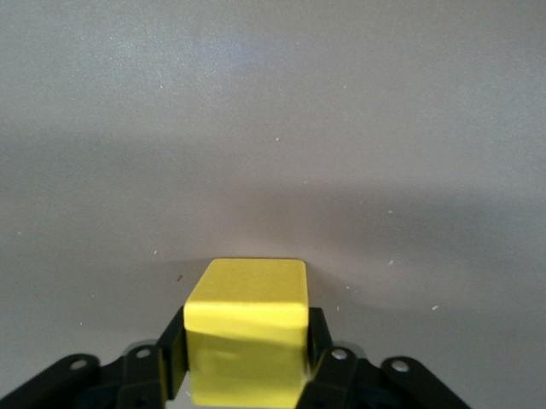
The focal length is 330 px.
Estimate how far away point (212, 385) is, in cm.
13.5
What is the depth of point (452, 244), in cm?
16.7
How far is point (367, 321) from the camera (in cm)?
18.0
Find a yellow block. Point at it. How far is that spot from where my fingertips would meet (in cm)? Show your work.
Where the fingertips would meet: pixel (253, 325), depth ≈ 16.4 cm
Yellow block: pixel (247, 307), depth ≈ 12.9 cm
Forward = object depth − fingertip depth = 12.9 − 16.4 = -3.5 cm
Right of the fingertips ≈ 0.0 cm
Down from the fingertips ≈ -2.0 cm
Straight-line distance = √(forward² + right² + down²) = √((-3.5)² + 0.0² + (-2.0)²) = 4.0 cm
